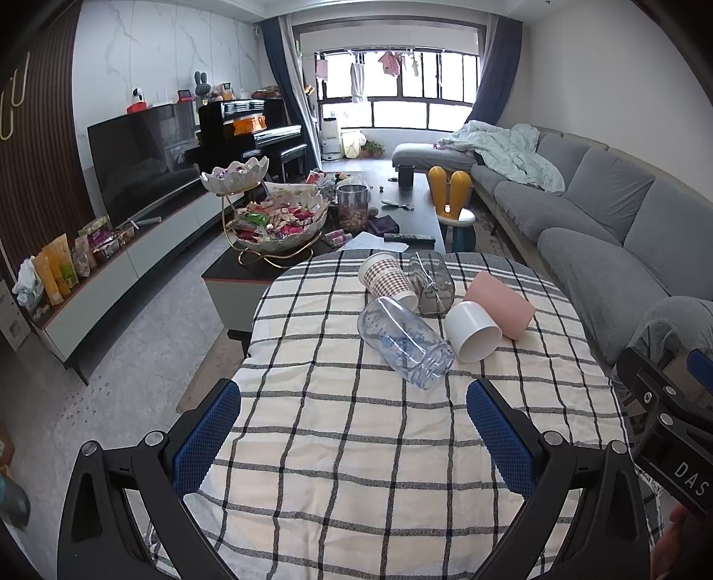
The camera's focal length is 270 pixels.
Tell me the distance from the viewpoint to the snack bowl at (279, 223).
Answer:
Roughly 72.2 cm from the viewpoint.
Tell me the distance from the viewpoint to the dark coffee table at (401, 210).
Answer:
Roughly 102.1 cm from the viewpoint.
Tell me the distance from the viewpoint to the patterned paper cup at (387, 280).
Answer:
Roughly 40.6 cm from the viewpoint.
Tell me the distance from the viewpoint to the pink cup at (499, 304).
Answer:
Roughly 35.5 cm from the viewpoint.
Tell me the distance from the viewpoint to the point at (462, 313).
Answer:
Roughly 33.5 cm from the viewpoint.
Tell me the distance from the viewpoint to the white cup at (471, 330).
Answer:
Roughly 31.0 cm from the viewpoint.
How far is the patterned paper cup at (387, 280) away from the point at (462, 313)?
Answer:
About 12.5 cm.
